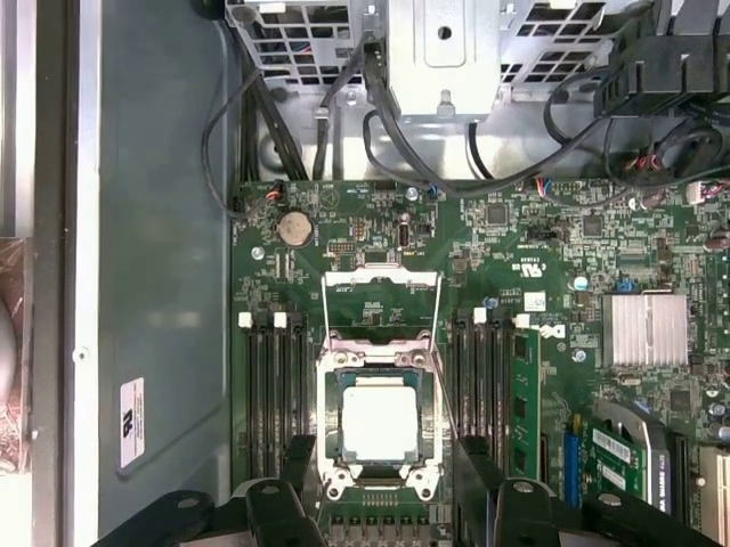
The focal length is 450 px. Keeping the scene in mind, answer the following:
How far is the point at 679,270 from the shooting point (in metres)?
0.272

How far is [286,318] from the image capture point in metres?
0.263

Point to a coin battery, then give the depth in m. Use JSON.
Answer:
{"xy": [297, 228], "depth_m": 0.272}

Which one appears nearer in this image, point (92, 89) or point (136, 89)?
point (92, 89)

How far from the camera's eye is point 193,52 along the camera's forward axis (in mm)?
225

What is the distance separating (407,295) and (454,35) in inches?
5.57

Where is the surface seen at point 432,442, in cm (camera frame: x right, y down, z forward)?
(4.2, 9.9, 27.2)

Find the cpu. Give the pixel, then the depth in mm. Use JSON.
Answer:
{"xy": [379, 421], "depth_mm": 266}

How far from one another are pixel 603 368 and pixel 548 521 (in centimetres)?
20.7

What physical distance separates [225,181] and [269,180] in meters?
0.033

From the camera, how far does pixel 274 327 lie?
269 mm

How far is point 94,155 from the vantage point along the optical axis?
129 millimetres

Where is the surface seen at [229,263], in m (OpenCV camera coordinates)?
(-0.081, -0.009, 0.277)

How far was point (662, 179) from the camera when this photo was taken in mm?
269

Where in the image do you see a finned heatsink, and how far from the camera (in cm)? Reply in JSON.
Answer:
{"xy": [646, 332], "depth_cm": 26.0}

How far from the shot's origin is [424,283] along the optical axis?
269mm

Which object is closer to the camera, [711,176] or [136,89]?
[136,89]

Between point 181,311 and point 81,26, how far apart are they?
12.1 cm

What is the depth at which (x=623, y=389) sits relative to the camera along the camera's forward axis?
27.1cm
